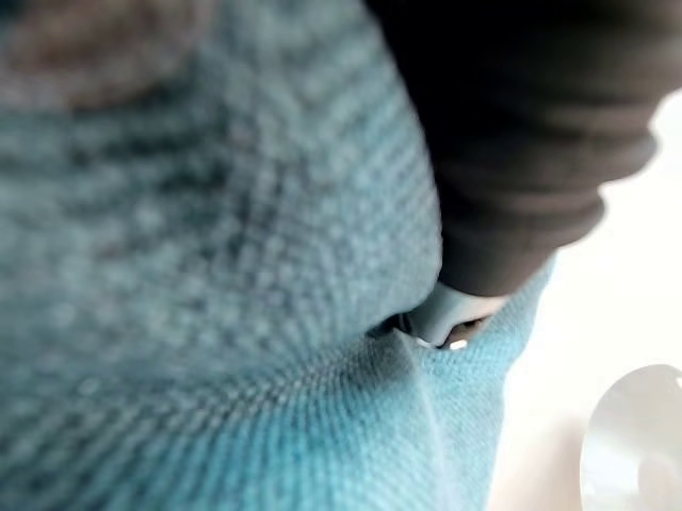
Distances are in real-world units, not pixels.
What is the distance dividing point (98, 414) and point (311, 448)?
3.7cm

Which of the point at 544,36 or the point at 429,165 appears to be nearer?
the point at 544,36

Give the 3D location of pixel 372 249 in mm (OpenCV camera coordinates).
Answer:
(5, -3, 64)

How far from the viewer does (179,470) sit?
2.03 inches

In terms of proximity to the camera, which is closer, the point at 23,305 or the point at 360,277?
the point at 23,305

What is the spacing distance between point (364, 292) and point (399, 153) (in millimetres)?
28

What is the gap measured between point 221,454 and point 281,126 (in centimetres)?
5.5

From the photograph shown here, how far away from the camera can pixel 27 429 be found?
1.71 inches

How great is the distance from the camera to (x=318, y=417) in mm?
68

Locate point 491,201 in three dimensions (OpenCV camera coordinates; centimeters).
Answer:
(2.8, -1.2, 6.3)

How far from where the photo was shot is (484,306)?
79mm

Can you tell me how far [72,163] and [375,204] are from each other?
46 mm

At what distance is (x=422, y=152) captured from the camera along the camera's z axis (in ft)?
0.214

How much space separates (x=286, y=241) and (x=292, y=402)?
0.111 feet

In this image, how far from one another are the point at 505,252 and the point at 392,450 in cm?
5.3

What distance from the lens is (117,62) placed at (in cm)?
4.3

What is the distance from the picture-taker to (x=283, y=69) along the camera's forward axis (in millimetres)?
48

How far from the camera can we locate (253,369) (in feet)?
0.198

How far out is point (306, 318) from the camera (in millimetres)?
62

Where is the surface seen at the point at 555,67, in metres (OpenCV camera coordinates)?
(0.030, -0.028, 0.046)

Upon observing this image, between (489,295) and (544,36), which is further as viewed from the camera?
(489,295)
